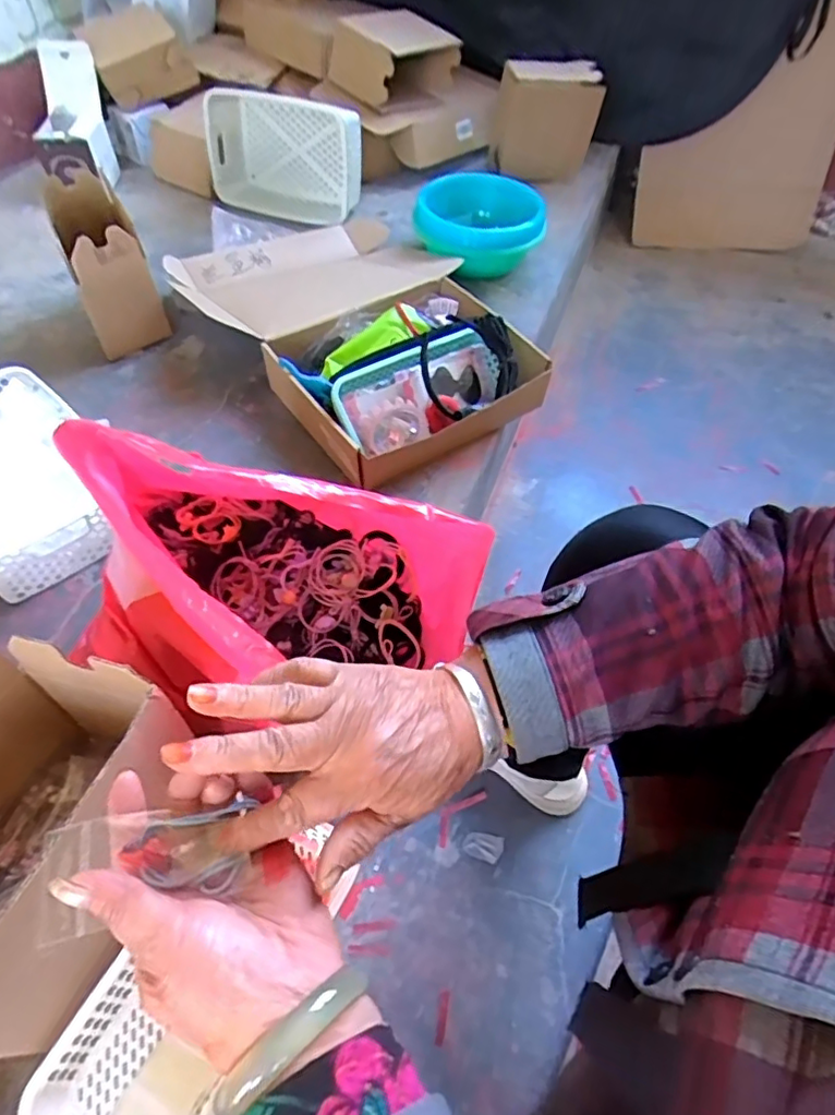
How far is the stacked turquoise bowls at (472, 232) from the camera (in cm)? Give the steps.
Edges: (412, 223), (547, 223)
Real size ≈ 24.8 cm
Size in pixels = 547 - 412 = 135 px
Focal length ≈ 620 px
Depth = focal length · real size / size in pixels = 620 · 24.8 / 135 = 113.9 cm
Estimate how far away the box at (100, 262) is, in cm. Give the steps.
Edges: (69, 166), (141, 350)
Real size ≈ 31.3 cm
Size in pixels = √((141 - 69)² + (350 - 166)²) = 198 px
Depth = focal length · real size / size in pixels = 620 · 31.3 / 198 = 98.0 cm
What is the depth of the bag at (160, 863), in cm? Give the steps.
Edges: (40, 873), (254, 808)
Real size ≈ 10.8 cm
Size in pixels = √((254 - 40)² + (873 - 808)²) = 224 px
Depth = focal length · real size / size in pixels = 620 · 10.8 / 224 = 29.9 cm
